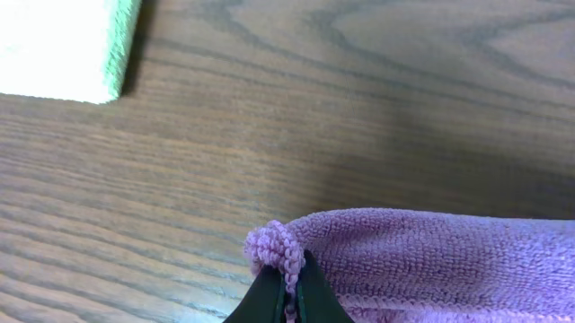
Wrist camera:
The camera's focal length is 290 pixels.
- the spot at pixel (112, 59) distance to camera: 19.4 cm.
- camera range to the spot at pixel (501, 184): 18.0 cm.
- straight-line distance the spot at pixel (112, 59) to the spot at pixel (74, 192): 9.2 cm.
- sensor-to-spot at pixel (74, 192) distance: 19.2 cm.
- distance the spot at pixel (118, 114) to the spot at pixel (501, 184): 26.0 cm.
